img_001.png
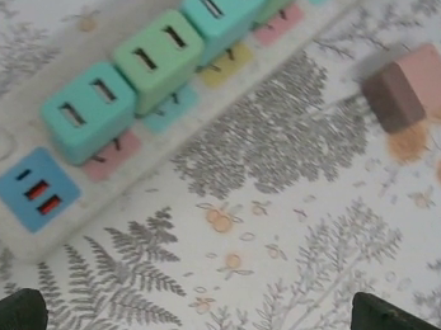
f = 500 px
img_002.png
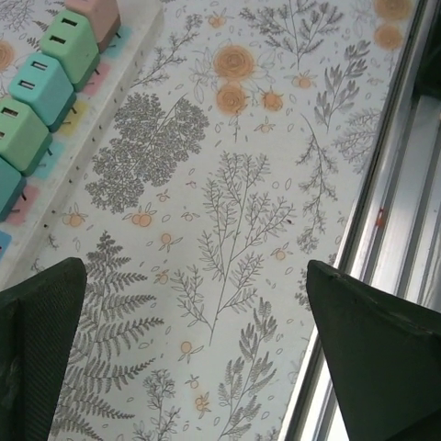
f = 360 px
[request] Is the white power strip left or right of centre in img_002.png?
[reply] Left.
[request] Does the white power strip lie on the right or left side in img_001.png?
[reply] Left.
